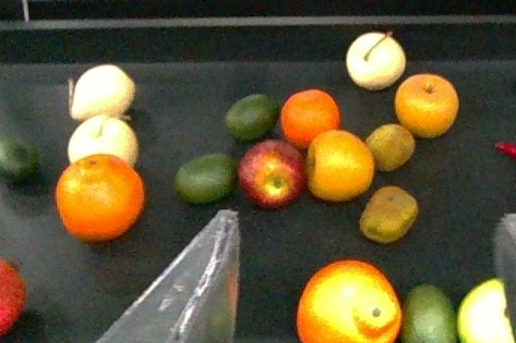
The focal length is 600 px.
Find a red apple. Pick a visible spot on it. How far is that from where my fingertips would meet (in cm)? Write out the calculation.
Where the fingertips would meet: pixel (363, 235), depth ≈ 10.0 cm
Red apple: pixel (272, 172), depth ≈ 68.5 cm
Forward = object depth - fingertip depth = 68.5 - 10.0 = 58.5 cm
Right of the fingertips ≈ -5.9 cm
Down from the fingertips ≈ 6.0 cm
Total distance = √(forward² + right² + down²) = √(58.5² + (-5.9)² + 6.0²) = 59.1 cm
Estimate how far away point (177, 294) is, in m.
0.078
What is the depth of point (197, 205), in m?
0.727
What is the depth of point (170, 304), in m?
0.076
